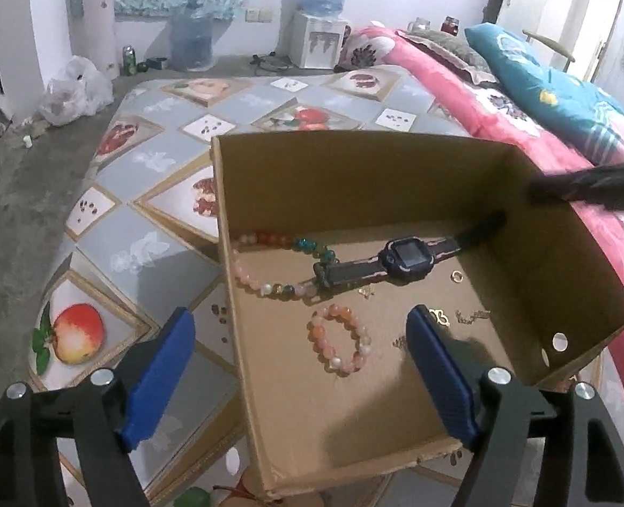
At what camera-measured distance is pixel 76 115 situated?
3.838ft

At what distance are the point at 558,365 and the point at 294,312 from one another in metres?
0.279

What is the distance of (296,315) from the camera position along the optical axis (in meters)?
0.264

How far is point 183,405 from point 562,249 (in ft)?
1.155

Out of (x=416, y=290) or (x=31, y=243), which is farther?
(x=31, y=243)

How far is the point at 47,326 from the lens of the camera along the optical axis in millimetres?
211

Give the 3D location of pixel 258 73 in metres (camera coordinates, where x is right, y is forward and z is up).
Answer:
(-0.309, 1.703, 1.052)

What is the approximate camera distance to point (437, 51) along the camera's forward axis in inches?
27.25

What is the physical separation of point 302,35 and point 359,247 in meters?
1.898

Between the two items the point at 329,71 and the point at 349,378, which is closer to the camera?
the point at 349,378

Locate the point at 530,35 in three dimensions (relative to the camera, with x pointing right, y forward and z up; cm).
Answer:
(152.2, 149.4, 143.3)

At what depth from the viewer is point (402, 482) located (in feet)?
0.625

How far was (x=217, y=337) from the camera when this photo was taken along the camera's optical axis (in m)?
0.243

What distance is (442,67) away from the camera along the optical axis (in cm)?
65.7

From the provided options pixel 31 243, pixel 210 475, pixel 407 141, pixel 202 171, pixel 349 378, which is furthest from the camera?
pixel 31 243

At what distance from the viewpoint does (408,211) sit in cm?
33.1

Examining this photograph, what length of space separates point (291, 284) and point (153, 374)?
20.4cm

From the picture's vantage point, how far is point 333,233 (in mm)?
323

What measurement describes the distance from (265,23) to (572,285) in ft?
7.120

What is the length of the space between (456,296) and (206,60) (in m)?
2.019

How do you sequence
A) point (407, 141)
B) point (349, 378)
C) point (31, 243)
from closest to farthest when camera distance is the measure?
point (349, 378) < point (407, 141) < point (31, 243)

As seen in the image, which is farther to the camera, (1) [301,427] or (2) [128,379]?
(1) [301,427]

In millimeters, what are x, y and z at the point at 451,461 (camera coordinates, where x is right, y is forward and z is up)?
(108, 202, -163)
